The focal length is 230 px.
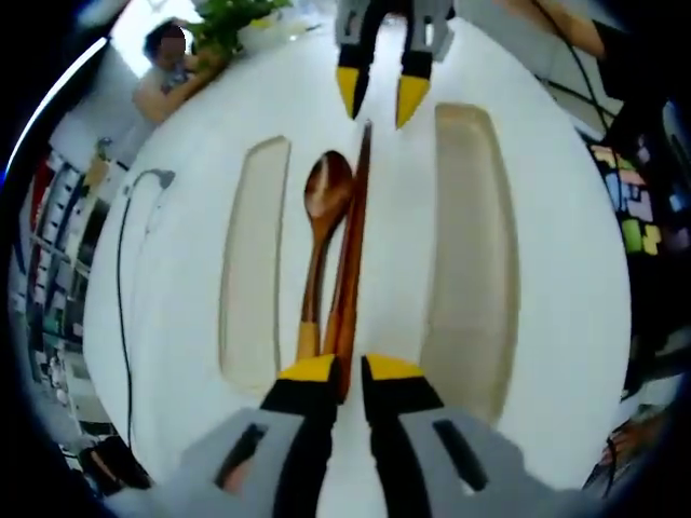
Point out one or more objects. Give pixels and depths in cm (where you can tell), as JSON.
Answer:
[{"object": "plug", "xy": [162, 178]}, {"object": "wooden spoon", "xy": [325, 204], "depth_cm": 15.6}, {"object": "plant", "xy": [233, 17]}]

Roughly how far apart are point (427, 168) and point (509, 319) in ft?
0.403

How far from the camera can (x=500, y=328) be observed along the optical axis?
0.357 feet

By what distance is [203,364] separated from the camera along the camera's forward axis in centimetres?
14.8

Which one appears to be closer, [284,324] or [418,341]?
[418,341]

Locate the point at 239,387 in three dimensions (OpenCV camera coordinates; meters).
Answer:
(-0.085, 0.100, 0.134)

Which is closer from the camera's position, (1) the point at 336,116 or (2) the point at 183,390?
(2) the point at 183,390

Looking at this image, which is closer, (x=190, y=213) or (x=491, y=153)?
(x=491, y=153)

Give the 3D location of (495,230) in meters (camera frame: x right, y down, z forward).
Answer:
(0.096, -0.017, 0.129)

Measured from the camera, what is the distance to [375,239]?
0.149 metres

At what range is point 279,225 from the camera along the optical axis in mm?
173

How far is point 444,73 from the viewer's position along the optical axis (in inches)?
8.09

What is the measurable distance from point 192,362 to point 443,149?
0.941 ft

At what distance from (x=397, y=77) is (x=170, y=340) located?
1.329 ft

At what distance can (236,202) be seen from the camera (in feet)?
0.649

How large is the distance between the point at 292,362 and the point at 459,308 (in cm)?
11.1

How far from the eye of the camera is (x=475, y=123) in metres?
0.159

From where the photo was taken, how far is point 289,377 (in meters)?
0.079
